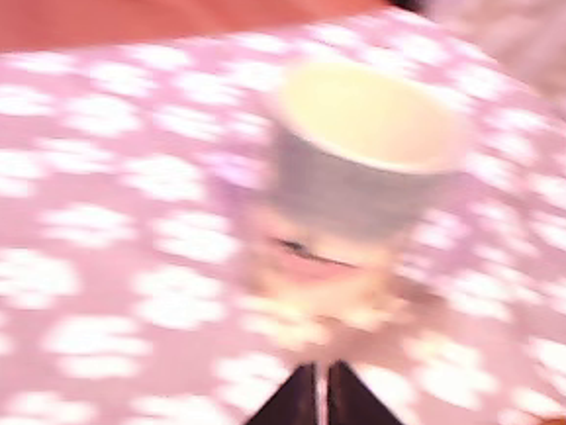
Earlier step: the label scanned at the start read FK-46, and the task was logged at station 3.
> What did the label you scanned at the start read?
The label read FK-46.
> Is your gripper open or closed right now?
My gripper looks closed, with its two tips almost touching.
> the spot at pixel (x=151, y=300) further than 240 millimetres from cam
Return JSON.
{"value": true}
> Depth reading at the cup at (x=365, y=169) in millimeters? No need to be exact. Return JSON.
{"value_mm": 315}
> What distance is the spot at pixel (x=224, y=345) from the camera at in millimeters? No need to be exact. Return JSON.
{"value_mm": 334}
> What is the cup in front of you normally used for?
Holding drinks.
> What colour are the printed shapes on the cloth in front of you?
The printed shapes on the cloth are white.
> Does the gap between the lens and the spot at pixel (x=529, y=375) exceed 200 millimetres? Return JSON.
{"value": true}
